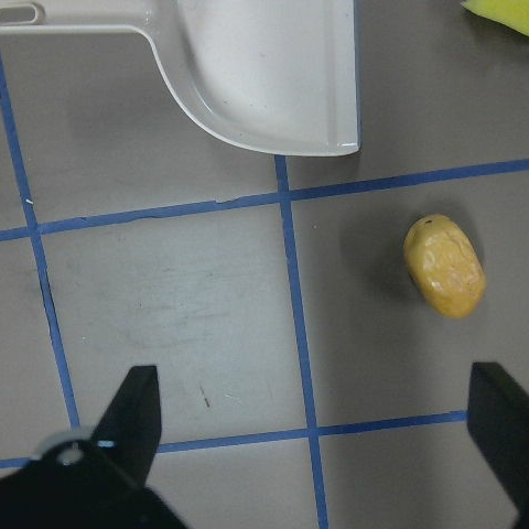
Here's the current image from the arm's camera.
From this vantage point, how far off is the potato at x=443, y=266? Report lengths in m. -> The potato at x=443, y=266 sits about 0.431 m away.
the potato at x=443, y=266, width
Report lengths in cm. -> About 5.6 cm, judging by the image.
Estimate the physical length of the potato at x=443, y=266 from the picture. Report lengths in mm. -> I'd say 89 mm.
